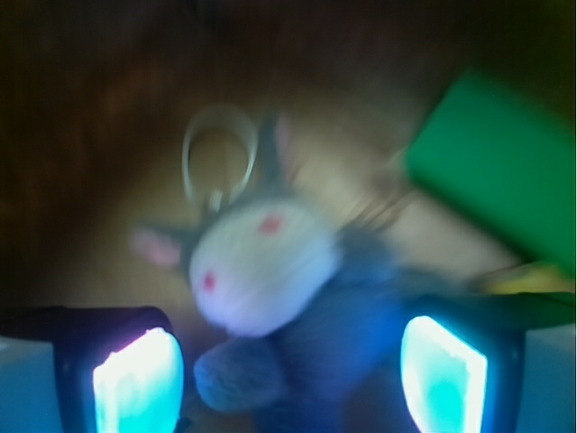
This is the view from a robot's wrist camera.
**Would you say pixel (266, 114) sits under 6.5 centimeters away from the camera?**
Nope

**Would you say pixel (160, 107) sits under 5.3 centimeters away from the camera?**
Nope

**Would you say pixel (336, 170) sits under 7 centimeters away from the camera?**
Nope

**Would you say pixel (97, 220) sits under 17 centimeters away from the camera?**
Yep

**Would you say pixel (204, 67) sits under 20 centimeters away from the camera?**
Yep

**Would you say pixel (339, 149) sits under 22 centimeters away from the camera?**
Yep

